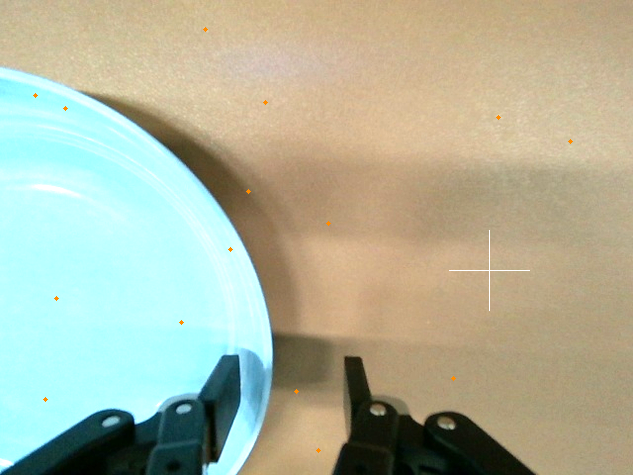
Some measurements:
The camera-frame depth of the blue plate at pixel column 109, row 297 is 6 inches.
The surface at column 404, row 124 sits 6 inches from the camera.
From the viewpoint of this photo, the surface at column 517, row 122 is 6 inches away.
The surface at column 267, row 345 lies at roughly 6 inches from the camera.
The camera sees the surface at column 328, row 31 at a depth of 5 inches.
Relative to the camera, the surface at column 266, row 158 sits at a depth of 6 inches.
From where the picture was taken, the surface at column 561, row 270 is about 6 inches away.
